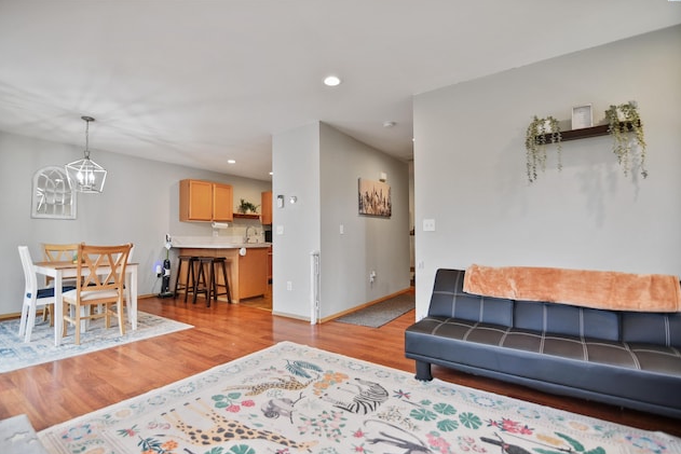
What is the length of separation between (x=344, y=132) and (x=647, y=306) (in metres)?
3.73

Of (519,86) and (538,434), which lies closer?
(538,434)

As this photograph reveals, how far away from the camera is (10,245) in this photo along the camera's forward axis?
4.44 meters

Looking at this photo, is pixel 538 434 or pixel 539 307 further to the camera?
pixel 539 307

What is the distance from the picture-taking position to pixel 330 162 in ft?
14.3

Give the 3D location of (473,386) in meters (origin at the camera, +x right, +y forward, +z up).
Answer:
(0.96, 2.31, -1.16)

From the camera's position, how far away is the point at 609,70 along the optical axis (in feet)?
8.23

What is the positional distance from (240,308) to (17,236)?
327cm

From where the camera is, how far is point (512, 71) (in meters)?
2.88

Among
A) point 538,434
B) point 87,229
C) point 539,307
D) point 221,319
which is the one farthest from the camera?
point 87,229

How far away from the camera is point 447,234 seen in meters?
3.16

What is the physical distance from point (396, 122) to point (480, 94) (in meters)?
1.33

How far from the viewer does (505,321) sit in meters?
2.49

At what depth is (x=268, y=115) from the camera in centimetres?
396

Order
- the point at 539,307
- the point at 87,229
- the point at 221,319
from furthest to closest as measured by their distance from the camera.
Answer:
the point at 87,229 > the point at 221,319 > the point at 539,307

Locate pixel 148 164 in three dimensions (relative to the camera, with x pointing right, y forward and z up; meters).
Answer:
(-3.61, 5.95, 1.18)

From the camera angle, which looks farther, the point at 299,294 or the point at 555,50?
the point at 299,294

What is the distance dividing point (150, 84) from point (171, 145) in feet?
7.23

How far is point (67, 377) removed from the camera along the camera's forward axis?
248cm

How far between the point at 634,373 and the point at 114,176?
6859 millimetres

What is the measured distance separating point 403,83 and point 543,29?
119cm

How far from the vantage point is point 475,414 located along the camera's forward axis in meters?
1.93

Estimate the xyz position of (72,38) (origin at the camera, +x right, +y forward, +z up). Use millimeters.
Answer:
(-1978, 2340, 1396)
